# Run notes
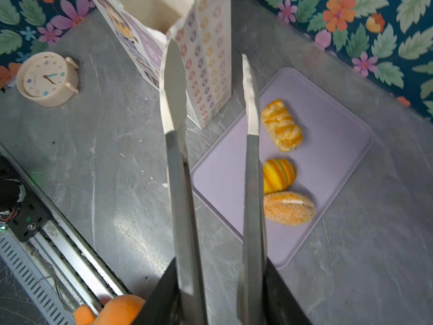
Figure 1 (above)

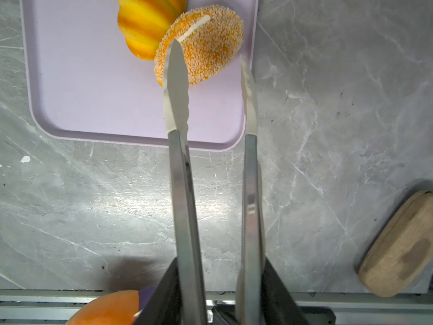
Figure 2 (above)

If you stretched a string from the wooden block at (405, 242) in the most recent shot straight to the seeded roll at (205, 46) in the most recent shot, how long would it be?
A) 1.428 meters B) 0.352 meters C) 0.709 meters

B)

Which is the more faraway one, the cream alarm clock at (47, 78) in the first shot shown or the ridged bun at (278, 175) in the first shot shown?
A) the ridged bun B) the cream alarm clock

B)

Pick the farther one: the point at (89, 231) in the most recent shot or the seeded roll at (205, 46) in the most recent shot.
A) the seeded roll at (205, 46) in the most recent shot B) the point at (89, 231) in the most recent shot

B)

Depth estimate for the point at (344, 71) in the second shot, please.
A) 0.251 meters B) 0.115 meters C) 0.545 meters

A)

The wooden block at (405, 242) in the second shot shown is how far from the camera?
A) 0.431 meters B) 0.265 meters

B)

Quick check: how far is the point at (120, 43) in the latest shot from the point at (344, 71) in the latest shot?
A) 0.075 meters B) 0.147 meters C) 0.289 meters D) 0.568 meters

C)

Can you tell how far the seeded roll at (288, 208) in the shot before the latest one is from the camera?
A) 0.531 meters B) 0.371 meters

B)

